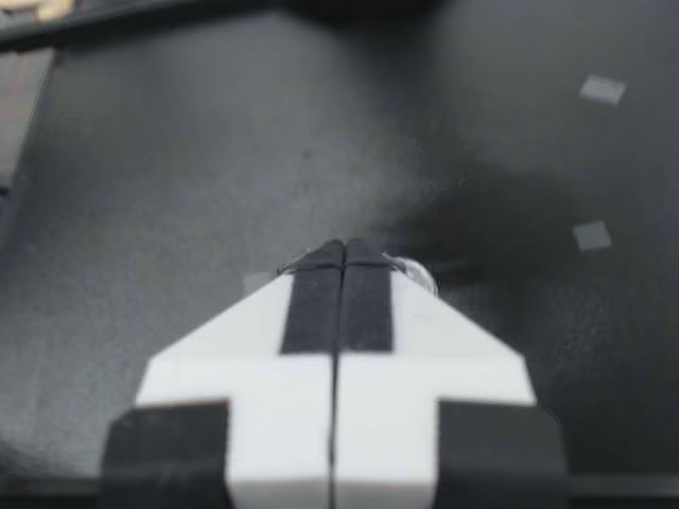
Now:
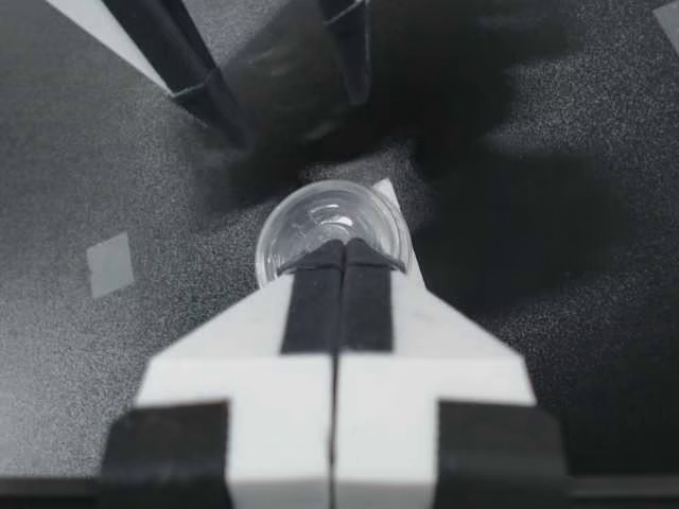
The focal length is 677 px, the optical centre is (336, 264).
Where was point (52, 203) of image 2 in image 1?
[227, 243]
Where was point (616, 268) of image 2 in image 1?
[530, 330]
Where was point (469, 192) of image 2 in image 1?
[465, 283]
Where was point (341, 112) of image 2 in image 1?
[405, 232]
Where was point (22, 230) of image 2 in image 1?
[205, 253]
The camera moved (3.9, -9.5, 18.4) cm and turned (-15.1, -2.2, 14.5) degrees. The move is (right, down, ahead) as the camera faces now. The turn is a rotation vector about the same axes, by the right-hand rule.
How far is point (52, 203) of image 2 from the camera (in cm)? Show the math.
Same point in image 1: (227, 243)
Lens distortion: small
With the camera's turn undone = (227, 243) rotated by (15.1, 2.2, -14.5) degrees = (225, 88)
Shift in x = 225 - 52 = 173 px
Pixels from centre = 225 - 336 = -111 px
Depth = (focal length · move right - pixels from centre · move ahead) / shift = (677 · 3.9 - (-111) · 18.4) / 173 = (2640.3 - (-2042.4)) / 173 = 4682.7 / 173 = 27.1 cm
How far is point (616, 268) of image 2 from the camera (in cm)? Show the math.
Same point in image 1: (530, 330)
Lens distortion: small
With the camera's turn undone = (530, 330) rotated by (15.1, 2.2, -14.5) degrees = (550, 96)
Shift in y = 96 - 268 = -172 px
Pixels from centre = 96 - 264 = -168 px
Depth = (focal length · move down - pixels from centre · move ahead) / shift = (677 · (-9.5) - (-168) · 18.4) / (-172) = (-6431.5 - (-3091.2)) / (-172) = -3340.3 / (-172) = 19.4 cm
